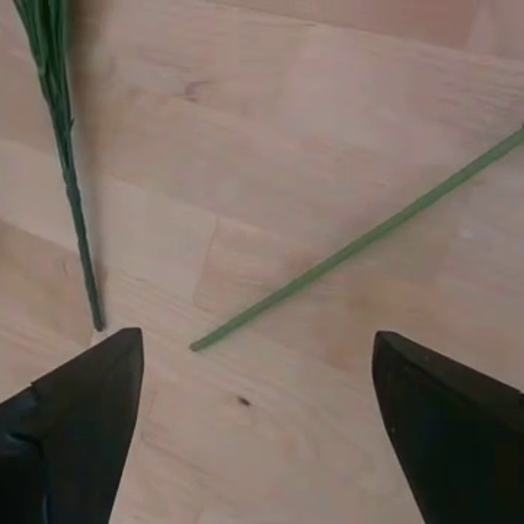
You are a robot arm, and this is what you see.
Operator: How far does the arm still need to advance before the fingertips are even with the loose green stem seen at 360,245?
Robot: approximately 0.099 metres
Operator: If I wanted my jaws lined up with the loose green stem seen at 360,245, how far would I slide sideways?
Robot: right 0.051 metres
